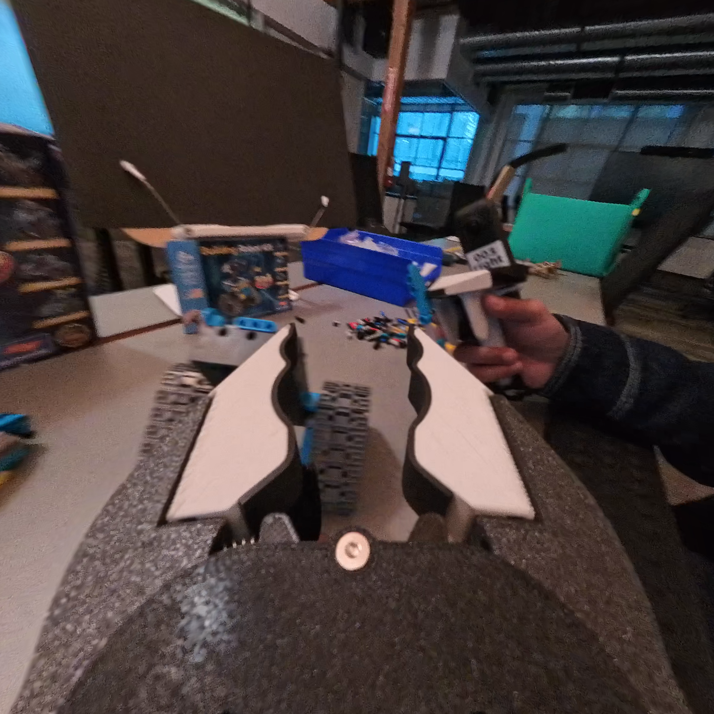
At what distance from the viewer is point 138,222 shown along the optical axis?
0.37 meters

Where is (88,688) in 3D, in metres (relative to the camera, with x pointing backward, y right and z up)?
(-0.038, -0.034, -0.042)

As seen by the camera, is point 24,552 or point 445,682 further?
point 24,552

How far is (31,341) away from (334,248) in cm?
49.7

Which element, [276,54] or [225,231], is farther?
[276,54]

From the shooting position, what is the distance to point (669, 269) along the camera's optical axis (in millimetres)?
4596

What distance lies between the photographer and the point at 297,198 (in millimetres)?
517

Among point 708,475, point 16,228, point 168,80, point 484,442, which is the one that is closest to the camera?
point 484,442

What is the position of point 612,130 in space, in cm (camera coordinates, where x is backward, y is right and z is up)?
(-497.1, 424.3, 376.1)

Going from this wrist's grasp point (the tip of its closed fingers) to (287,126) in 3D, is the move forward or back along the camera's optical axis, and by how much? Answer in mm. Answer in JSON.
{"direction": "forward", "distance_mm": 342}

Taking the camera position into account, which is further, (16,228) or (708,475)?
(708,475)

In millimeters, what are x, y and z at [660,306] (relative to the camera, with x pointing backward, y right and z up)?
(-3623, 3668, 614)

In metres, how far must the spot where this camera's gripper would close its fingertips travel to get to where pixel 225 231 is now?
0.37

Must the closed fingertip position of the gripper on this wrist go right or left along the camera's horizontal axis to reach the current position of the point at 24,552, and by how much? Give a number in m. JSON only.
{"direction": "left", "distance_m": 0.203}

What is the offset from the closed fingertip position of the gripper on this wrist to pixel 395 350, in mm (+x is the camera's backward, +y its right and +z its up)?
(-315, 61, -4)

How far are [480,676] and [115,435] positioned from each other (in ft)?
1.07

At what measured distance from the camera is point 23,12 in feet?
0.97

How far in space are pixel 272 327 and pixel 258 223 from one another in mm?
372

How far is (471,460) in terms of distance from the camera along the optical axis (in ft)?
0.24

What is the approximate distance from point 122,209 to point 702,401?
0.66 metres

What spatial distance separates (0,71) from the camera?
2.33 meters

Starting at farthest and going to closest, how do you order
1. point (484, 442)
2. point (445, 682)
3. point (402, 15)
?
point (402, 15)
point (484, 442)
point (445, 682)

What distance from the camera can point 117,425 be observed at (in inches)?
10.87

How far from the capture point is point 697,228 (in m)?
0.73

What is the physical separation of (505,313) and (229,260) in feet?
1.25

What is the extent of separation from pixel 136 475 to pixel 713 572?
45.5 cm

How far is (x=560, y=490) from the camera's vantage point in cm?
6.6
